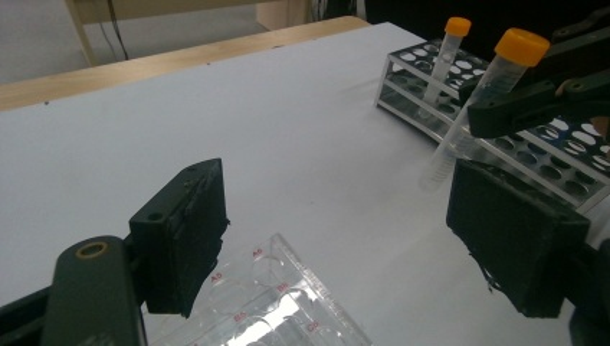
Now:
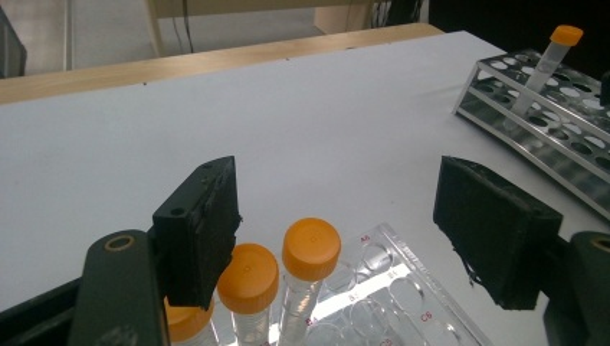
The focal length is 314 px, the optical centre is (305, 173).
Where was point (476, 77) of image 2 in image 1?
[391, 69]
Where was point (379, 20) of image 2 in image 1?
[320, 12]
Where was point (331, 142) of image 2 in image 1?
[252, 147]
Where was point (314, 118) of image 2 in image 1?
[235, 125]
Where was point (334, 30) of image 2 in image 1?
[275, 26]
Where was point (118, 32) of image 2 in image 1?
[42, 41]
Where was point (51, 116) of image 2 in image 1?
out of view
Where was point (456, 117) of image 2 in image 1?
[378, 109]
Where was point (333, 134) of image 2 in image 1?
[254, 139]
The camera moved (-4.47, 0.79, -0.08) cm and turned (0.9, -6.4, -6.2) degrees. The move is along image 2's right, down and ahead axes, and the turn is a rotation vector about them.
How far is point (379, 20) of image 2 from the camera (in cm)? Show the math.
In image 1: (320, 12)
Lens distortion: small
Corrected for the turn = (320, 12) rotated by (-0.9, 6.4, 6.2) degrees = (372, 20)
Shift in x = 372 - 379 = -7 px, too small to triangulate
Depth by eye ~ 171.1 cm
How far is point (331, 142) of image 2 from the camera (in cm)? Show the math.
In image 1: (252, 147)
Lens distortion: small
Corrected for the turn = (252, 147) rotated by (-0.9, 6.4, 6.2) degrees = (290, 149)
Shift in x = 290 - 331 = -41 px
Pixels from centre = 290 - 305 = -15 px
Depth = (focal length * move right - pixels from centre * move ahead) / shift = (314 * (-4.47) - (-15) * (-0.08)) / (-41) = (-1403.58 - 1.2) / (-41) = -1404.78 / (-41) = 34.3 cm
